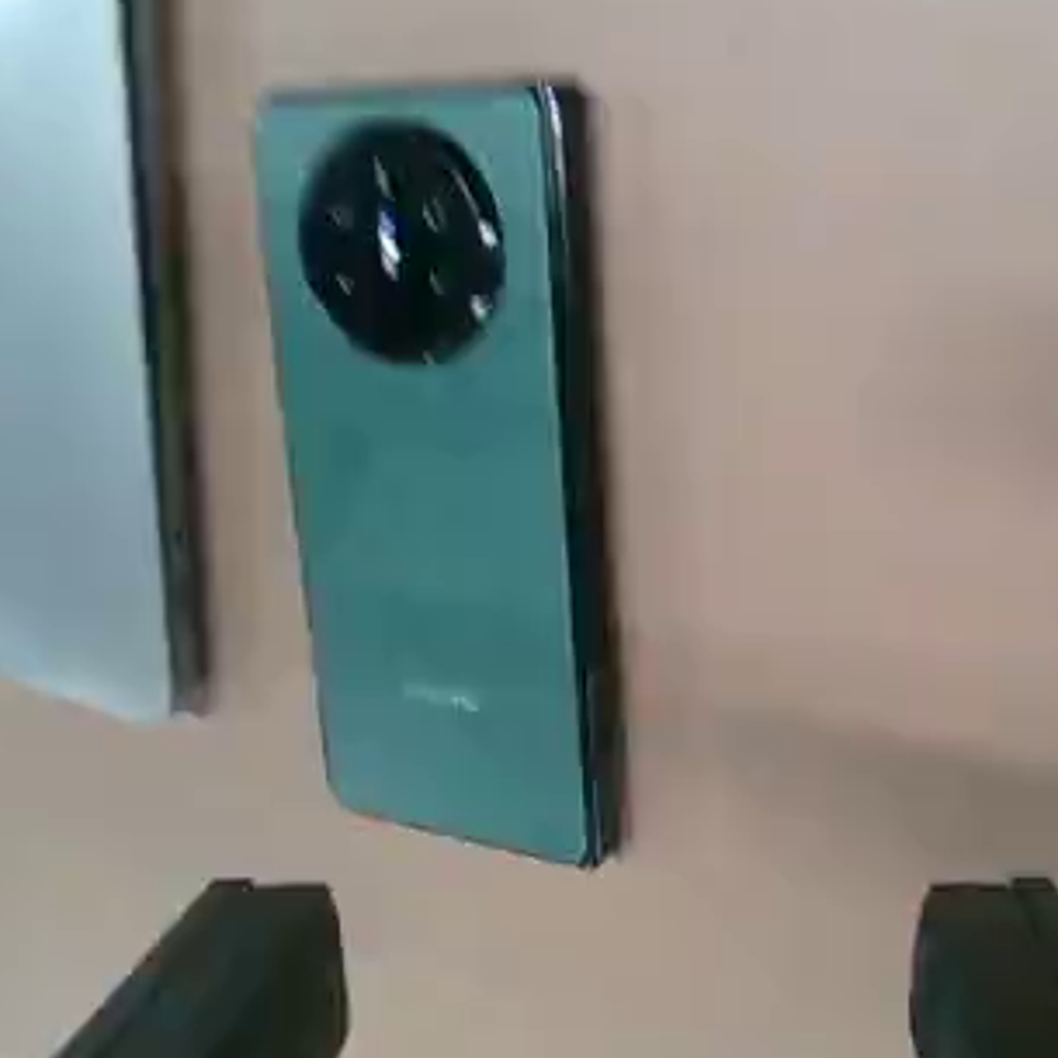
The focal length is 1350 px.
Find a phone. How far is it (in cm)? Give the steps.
Pixel: (438, 476)
Endpoints: (420, 86), (461, 841)
Size in the image = sqrt((461 - 420)^2 + (841 - 86)^2) = 756 px
Physical size: about 15.1 cm
Depth = focal length * physical size / size in the image = 1350 * 15.1 / 756 = 27.0 cm
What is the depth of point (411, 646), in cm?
27.3
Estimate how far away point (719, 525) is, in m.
0.247
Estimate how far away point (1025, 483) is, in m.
0.221
